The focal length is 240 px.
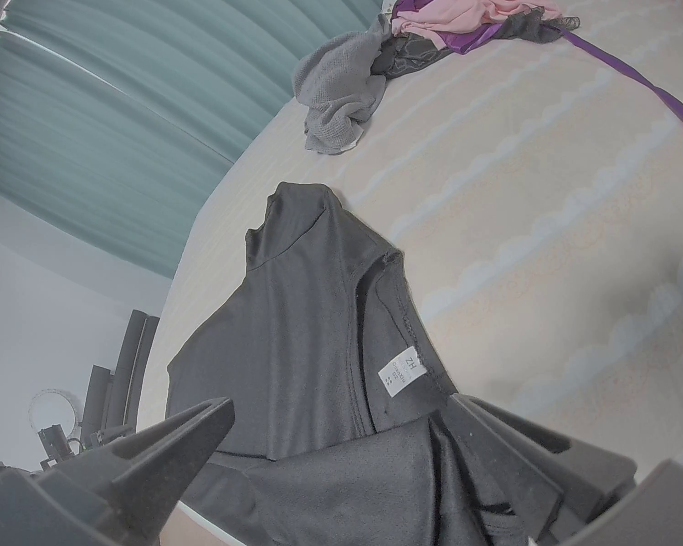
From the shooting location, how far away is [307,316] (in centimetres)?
21.9

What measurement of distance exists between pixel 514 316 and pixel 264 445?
23.2cm

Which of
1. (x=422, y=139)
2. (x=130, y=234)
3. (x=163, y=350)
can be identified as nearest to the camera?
(x=422, y=139)

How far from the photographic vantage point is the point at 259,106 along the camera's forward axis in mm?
1257

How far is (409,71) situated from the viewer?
31.3cm

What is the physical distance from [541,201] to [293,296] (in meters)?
0.231

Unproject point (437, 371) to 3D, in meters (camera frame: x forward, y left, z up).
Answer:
(0.128, -0.058, -0.058)

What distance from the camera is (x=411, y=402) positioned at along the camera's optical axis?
0.130 meters

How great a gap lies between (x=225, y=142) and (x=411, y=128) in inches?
63.19

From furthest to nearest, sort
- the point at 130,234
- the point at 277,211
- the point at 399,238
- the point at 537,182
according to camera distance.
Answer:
the point at 130,234 > the point at 277,211 > the point at 399,238 > the point at 537,182

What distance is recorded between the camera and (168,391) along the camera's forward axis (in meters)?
0.442

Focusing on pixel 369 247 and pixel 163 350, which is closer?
pixel 369 247

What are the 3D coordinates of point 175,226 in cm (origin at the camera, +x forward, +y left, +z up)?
(184.7, 150.3, 43.5)

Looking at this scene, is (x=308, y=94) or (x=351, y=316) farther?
(x=308, y=94)

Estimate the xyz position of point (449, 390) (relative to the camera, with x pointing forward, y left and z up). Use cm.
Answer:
(11.9, -6.2, -6.7)

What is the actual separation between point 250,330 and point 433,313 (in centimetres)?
22.5

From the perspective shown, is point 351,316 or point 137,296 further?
point 137,296

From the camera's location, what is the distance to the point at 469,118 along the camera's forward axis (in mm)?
192

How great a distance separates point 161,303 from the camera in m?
2.084

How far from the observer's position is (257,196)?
52.3 centimetres

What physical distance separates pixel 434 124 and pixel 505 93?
0.270 feet

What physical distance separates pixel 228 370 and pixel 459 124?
15.59 inches

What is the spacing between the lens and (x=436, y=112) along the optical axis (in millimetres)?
228
